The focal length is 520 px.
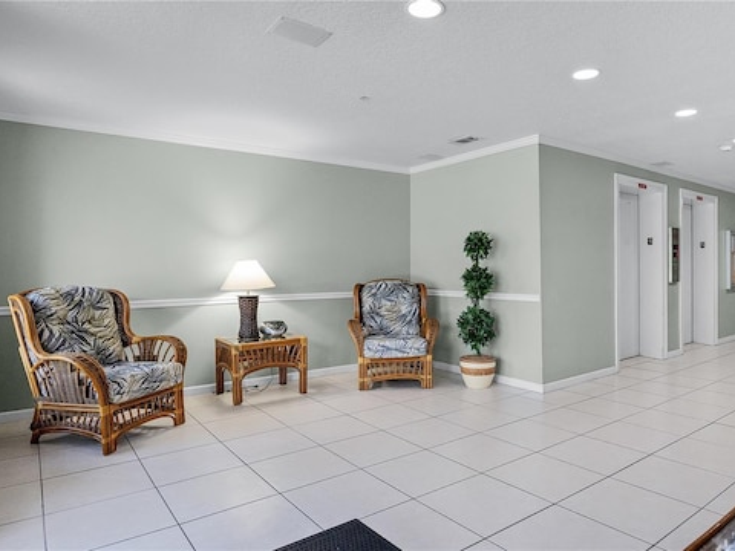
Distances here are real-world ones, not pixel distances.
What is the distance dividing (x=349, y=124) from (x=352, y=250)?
189 cm

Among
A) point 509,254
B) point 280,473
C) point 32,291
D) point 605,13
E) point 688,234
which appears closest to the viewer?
point 605,13

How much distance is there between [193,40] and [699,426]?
426 cm

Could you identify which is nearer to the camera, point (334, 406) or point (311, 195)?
point (334, 406)

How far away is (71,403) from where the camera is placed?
3601mm

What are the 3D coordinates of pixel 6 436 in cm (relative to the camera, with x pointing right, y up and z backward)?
(-257, -116, -397)

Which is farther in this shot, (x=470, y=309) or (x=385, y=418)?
(x=470, y=309)

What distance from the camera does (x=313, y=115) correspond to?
14.2 ft

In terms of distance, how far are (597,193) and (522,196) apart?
102cm

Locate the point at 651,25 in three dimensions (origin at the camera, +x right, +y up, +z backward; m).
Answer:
(1.47, 1.30, -2.58)

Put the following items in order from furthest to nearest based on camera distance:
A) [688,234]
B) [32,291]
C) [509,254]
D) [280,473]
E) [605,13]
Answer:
1. [688,234]
2. [509,254]
3. [32,291]
4. [280,473]
5. [605,13]

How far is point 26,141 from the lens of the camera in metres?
4.47

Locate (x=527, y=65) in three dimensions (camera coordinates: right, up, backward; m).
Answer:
(0.99, 1.31, -3.16)

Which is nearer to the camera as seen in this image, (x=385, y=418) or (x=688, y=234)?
(x=385, y=418)

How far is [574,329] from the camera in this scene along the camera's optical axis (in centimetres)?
514

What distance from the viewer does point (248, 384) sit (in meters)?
5.39

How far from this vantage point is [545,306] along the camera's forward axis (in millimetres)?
4893

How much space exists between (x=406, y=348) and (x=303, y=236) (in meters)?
1.73

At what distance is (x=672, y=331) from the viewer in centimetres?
653

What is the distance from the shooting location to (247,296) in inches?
197

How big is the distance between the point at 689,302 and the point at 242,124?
6752 mm

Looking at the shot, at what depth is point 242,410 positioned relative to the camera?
449 centimetres

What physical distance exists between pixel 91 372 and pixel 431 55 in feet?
9.50
